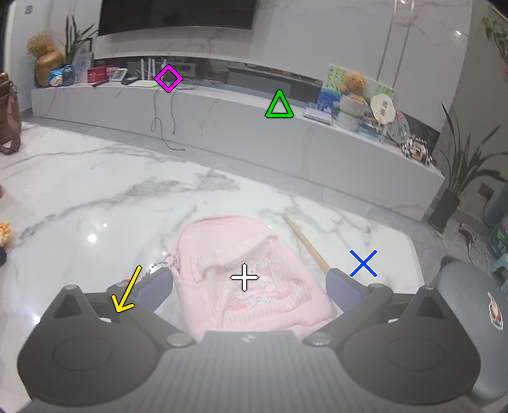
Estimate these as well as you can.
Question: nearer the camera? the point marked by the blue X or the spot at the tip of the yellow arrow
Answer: the spot at the tip of the yellow arrow

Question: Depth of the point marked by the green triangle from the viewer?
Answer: 46.1 in

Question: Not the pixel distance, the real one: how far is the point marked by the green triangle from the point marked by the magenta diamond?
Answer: 28.6 in

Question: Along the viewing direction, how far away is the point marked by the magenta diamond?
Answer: 49.3 in

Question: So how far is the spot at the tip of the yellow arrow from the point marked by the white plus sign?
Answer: 2.8 in

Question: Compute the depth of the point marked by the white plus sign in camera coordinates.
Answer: 5.0 in

